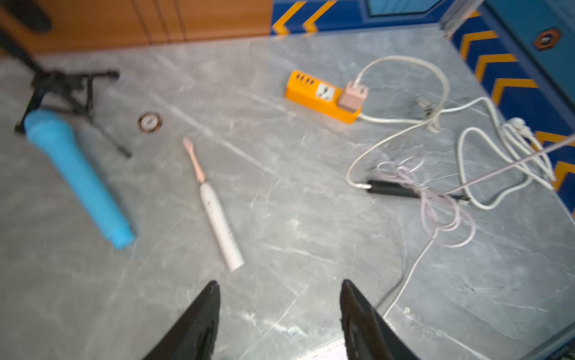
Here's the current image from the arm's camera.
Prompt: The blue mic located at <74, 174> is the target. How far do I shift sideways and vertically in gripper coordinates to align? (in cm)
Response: The in-plane displacement from the gripper axis to the blue mic located at <74, 174> amounts to 29.6 centimetres left and 3.9 centimetres down.

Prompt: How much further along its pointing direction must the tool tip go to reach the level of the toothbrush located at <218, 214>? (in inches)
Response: Still 7.6 inches.

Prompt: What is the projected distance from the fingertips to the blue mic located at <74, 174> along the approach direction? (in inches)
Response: The blue mic located at <74, 174>: 7.7 inches.

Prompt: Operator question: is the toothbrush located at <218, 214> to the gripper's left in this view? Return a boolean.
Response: True

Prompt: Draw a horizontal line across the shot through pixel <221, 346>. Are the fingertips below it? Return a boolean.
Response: False.

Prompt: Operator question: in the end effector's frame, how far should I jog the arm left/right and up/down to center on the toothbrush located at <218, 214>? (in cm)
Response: The gripper should go 9.8 centimetres left and 10.2 centimetres down.

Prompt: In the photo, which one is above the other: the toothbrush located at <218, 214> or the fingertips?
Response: The toothbrush located at <218, 214> appears above the fingertips in the photo.

